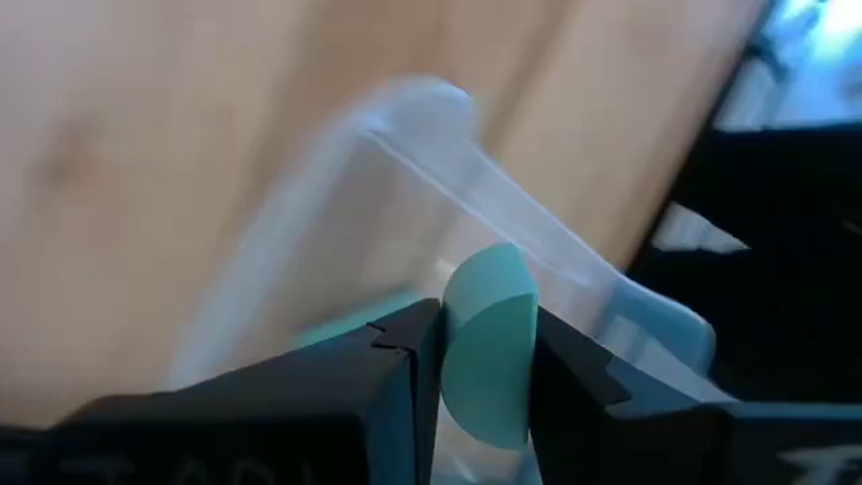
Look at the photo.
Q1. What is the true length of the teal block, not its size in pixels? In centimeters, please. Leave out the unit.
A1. 4

